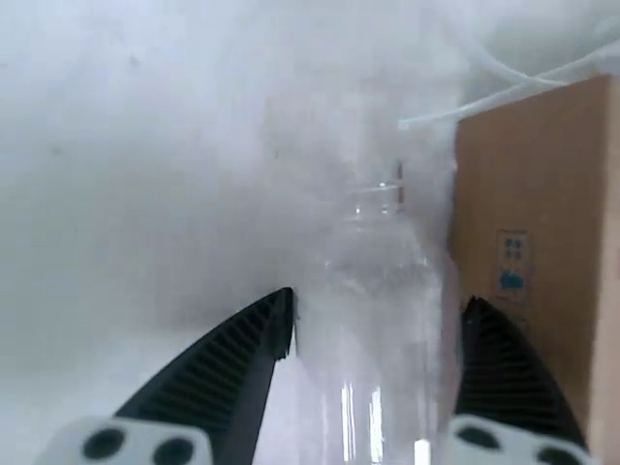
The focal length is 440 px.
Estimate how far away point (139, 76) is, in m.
0.127
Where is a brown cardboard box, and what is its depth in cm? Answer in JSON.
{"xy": [537, 225], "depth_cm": 12.1}
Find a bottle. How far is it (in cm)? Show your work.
Pixel: (369, 319)
Edge pixels: (297, 316), (441, 316)
Size in pixels = 441 − 297 = 144 px
Actual size ≈ 5.2 cm
Depth = focal length × actual size / size in pixels = 440 × 5.2 / 144 = 15.9 cm
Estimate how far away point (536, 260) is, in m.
0.121
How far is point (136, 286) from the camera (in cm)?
13.3
